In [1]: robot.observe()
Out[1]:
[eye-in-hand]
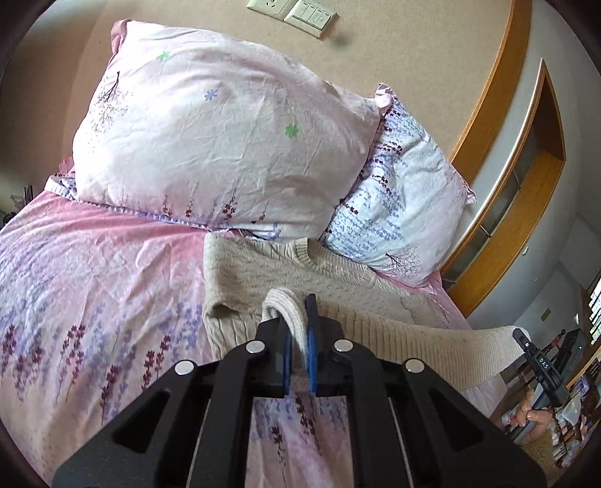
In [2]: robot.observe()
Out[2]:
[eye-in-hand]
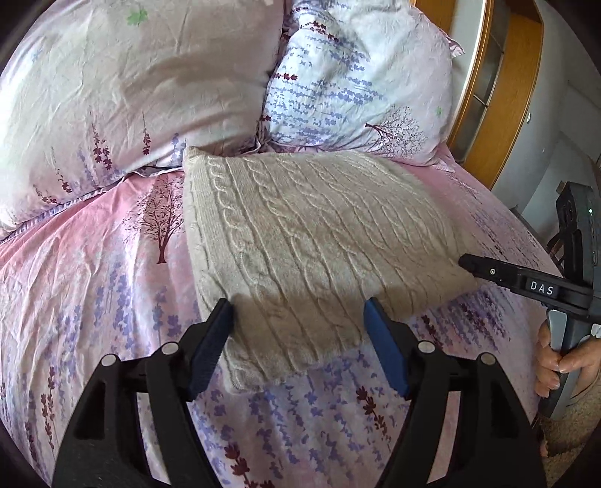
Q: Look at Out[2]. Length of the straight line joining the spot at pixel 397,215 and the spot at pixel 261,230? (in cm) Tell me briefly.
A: About 11.1 cm apart.
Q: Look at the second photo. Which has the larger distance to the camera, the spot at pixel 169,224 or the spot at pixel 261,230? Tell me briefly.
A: It would be the spot at pixel 169,224.
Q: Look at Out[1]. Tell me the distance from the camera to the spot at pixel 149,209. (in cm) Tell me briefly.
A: 31.1 cm from the camera.
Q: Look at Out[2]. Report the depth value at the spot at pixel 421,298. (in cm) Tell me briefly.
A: Somewhere near 12.7 cm.
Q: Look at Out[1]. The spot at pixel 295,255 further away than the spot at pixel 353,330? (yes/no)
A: yes
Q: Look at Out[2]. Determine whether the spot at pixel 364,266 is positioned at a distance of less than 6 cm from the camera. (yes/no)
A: no
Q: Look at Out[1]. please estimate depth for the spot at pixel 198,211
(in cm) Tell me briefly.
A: Looks like 33.3 cm.
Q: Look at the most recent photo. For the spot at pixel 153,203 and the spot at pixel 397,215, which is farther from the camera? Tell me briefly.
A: The spot at pixel 153,203 is further.
